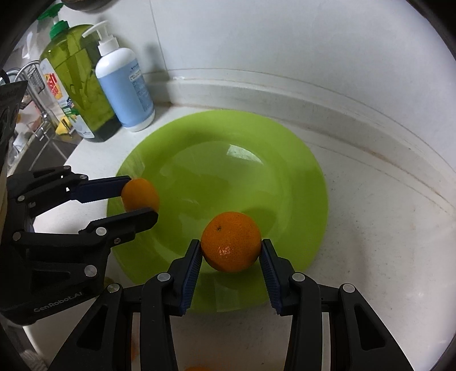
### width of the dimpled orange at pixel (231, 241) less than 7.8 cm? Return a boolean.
true

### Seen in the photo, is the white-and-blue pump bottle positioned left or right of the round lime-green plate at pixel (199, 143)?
left

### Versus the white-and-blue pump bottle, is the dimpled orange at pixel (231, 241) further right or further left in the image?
right

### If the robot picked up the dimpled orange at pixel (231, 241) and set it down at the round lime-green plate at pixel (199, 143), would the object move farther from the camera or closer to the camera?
farther

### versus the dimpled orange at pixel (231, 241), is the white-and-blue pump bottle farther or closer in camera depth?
farther

